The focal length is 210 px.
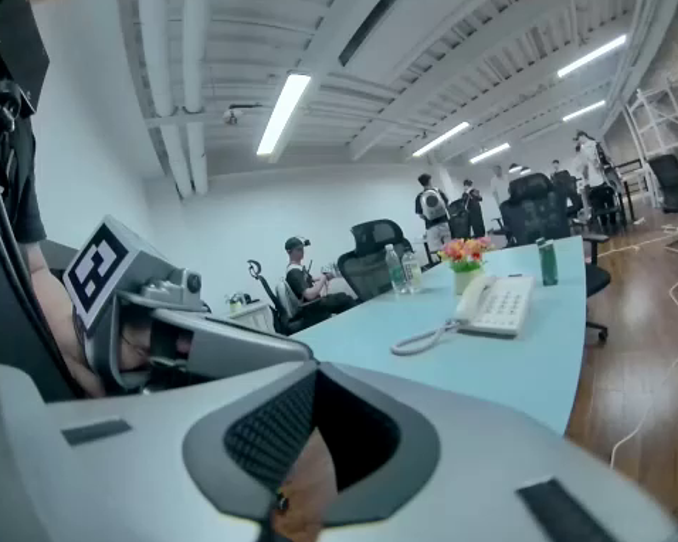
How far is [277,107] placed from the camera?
1514mm

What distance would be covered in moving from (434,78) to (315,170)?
2.264 meters

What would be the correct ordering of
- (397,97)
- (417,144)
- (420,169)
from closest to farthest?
1. (397,97)
2. (417,144)
3. (420,169)

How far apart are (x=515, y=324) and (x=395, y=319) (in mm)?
376

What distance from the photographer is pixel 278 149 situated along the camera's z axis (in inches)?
106.18

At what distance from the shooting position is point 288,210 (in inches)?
123.25

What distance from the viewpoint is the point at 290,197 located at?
3.149 meters

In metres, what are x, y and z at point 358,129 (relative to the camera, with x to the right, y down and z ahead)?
(0.370, -2.455, 3.295)

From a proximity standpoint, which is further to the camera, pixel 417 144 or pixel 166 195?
pixel 417 144

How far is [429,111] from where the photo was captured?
3072 mm

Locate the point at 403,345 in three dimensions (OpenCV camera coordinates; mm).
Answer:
(161, 186, 519)

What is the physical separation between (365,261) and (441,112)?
3.987 m

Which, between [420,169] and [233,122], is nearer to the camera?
[233,122]

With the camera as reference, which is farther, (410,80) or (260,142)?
(410,80)

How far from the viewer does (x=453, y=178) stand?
423.1 centimetres

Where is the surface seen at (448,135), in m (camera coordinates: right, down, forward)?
(2.002, -2.358, 3.192)

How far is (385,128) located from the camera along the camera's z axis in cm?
297.8

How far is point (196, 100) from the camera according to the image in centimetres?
109.7

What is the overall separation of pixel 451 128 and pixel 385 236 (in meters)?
3.384

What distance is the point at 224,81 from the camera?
1.517m

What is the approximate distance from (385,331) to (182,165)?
2.593 metres

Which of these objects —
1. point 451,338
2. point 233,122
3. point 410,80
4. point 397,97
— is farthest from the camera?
point 397,97

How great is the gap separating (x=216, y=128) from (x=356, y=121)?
7.121 ft
